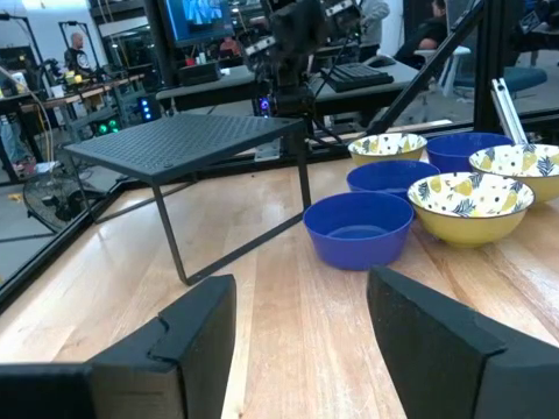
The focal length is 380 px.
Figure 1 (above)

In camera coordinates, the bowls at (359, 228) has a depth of 18.6 inches.
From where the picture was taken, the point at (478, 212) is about 17.2 inches away.
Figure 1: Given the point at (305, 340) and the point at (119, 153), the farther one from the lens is the point at (119, 153).
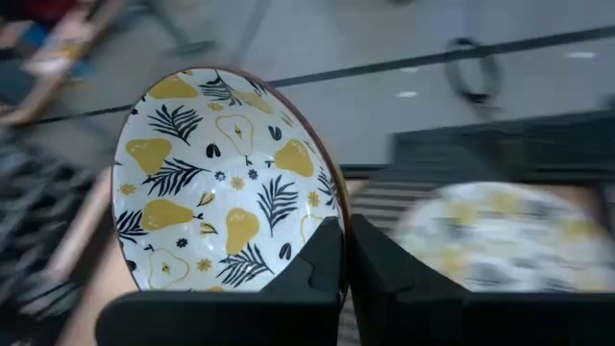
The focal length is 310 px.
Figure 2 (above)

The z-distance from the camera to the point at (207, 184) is 6.5 inches.
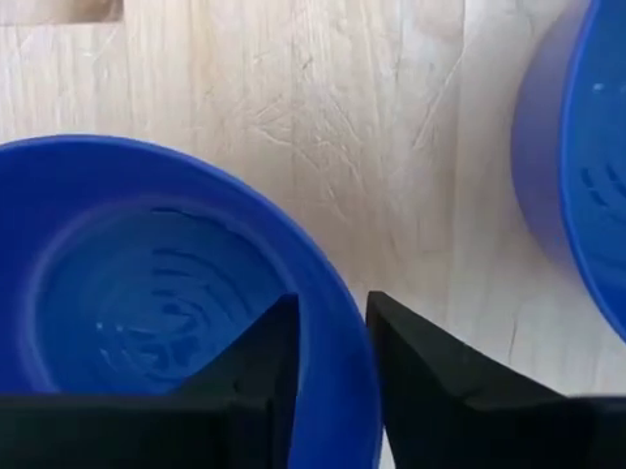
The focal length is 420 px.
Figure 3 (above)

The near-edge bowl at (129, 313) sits 4.9 inches from the camera.
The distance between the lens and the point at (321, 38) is 4.7 inches.
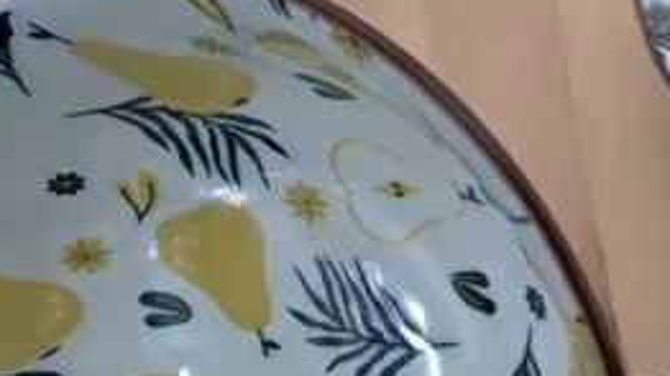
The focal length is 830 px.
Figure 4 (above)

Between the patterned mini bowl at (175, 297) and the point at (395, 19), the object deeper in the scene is the point at (395, 19).
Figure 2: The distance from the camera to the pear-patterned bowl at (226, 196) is 6.4 inches.
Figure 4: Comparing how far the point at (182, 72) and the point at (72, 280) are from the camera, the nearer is the point at (182, 72).
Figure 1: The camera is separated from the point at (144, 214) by 25.2 inches.
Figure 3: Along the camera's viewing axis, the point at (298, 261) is 4.5 inches out.
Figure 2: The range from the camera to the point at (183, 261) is 6.2 inches.
